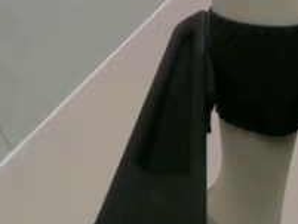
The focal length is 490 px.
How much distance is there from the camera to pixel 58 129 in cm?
60.0

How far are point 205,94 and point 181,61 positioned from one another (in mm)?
11

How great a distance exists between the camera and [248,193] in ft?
0.43

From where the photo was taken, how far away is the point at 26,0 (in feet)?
1.74

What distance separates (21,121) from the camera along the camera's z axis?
56.0 centimetres

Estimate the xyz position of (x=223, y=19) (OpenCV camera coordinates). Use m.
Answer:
(0.016, -0.020, 0.105)

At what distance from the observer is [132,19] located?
0.72 metres

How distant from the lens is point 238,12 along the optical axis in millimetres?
102

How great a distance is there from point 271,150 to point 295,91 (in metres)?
0.02

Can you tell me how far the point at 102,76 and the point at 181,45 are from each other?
567mm

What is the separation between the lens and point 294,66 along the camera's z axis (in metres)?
0.10

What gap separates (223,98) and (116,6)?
1.907ft

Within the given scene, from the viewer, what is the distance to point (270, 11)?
99 millimetres

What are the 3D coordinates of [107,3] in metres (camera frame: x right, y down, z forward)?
(-0.055, -0.145, 0.654)

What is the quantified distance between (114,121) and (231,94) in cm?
48.1

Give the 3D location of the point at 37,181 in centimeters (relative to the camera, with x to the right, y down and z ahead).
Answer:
(-11.2, 7.1, 53.6)

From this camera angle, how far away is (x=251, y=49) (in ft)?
0.34

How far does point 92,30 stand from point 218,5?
1.787ft
